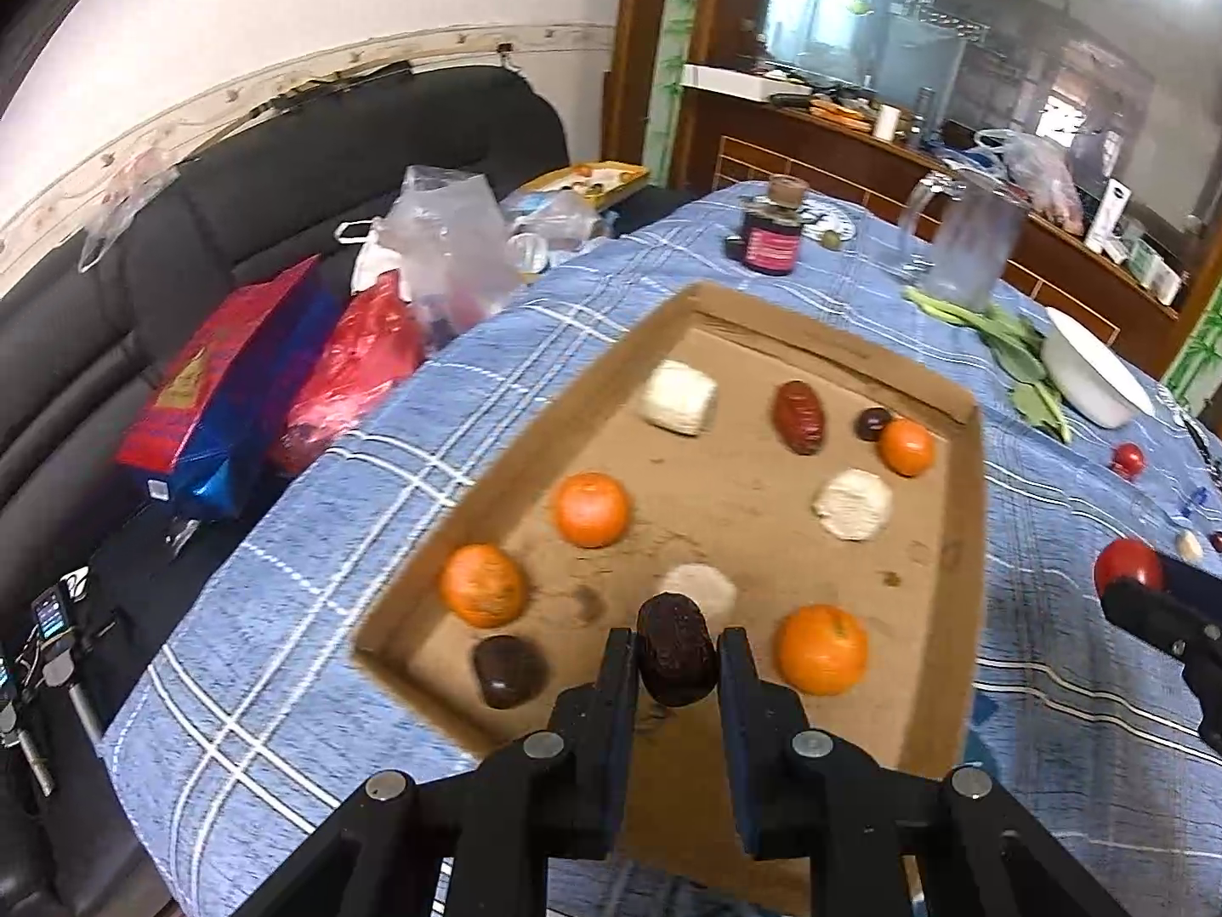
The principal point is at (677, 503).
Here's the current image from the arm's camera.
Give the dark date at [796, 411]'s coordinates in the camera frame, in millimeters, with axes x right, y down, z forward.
(64, -51, 273)
